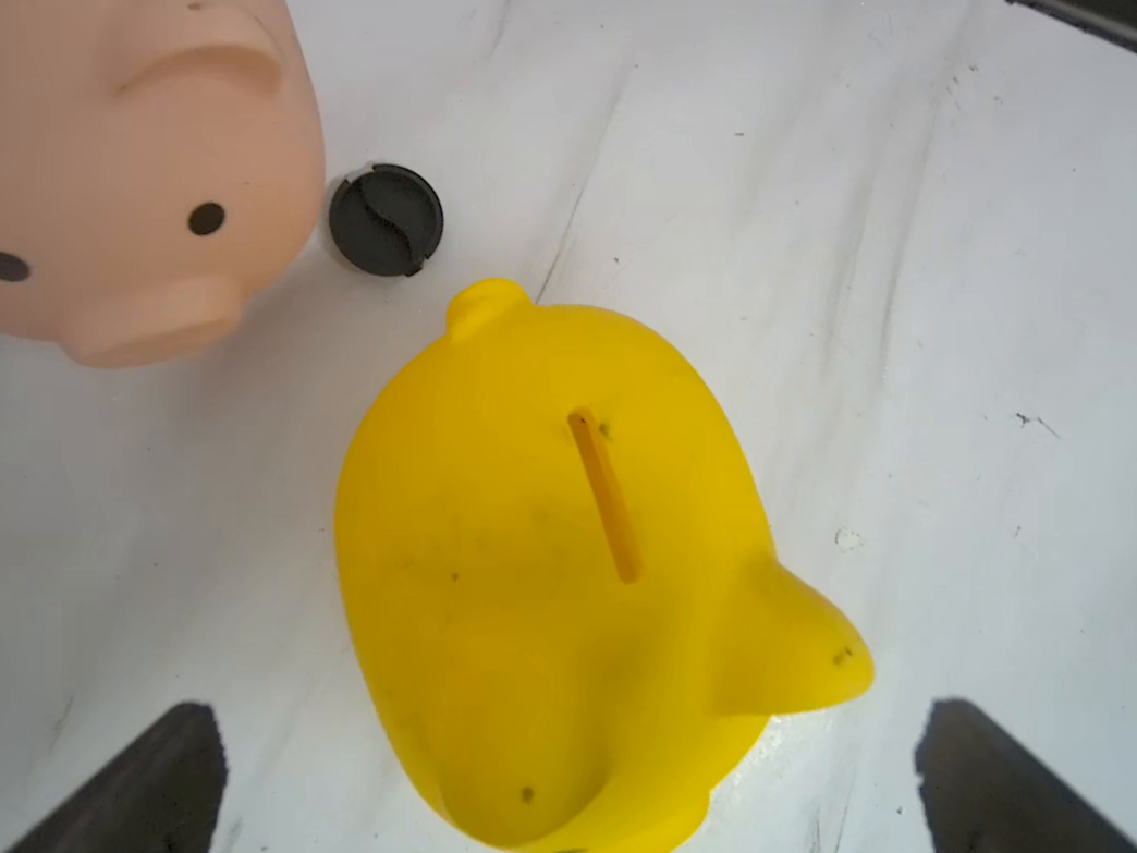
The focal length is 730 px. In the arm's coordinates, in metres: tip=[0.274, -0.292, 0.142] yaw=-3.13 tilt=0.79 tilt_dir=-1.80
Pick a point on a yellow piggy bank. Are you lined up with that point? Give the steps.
Yellow piggy bank: pixel (588, 632)
Where the gripper would land if it went straight down: (540, 711)
Gap right in the image ≈ 0.009 m
Gap up in the image ≈ 0.011 m
Image right, in the arm's axes = (cos(yaw), sin(yaw)) = (cos(-3.13), sin(-3.13)) = (-1.000, -0.012)
Image up, in the arm's axes = (-sin(yaw), cos(yaw)) = (0.012, -1.000)
Move = gap right × image right + gap up × image up = 0.009 × (-1.000, -0.012) + 0.011 × (0.012, -1.000) = (-0.009, -0.011) m
New position = tip + move = (0.274, -0.292) + (-0.009, -0.011) = (0.265, -0.303) m
Length of the move = √((-0.009)² + (-0.011)²) = 0.014 m
Lined up (within 0.02 m)? 0.014 < 0.02, so yes
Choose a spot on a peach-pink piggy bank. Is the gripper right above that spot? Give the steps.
Peach-pink piggy bank: pixel (36, 69)
Where the gripper would land if it went straight down: (540, 711)
Gap right in the image ≈ -0.092 m
Gap up in the image ≈ 0.100 m
Image right, in the arm's axes = (cos(yaw), sin(yaw)) = (cos(-3.13), sin(-3.13)) = (-1.000, -0.012)
Image up, in the arm's axes = (-sin(yaw), cos(yaw)) = (0.012, -1.000)
Move = gap right × image right + gap up × image up = -0.092 × (-1.000, -0.012) + 0.100 × (0.012, -1.000) = (0.093, -0.099) m
New position = tip + move = (0.274, -0.292) + (0.093, -0.099) = (0.367, -0.391) m
Length of the move = √(0.093² + (-0.099)²) = 0.136 m
Lined up (within 0.02 m)? 0.136 ≥ 0.02, so no
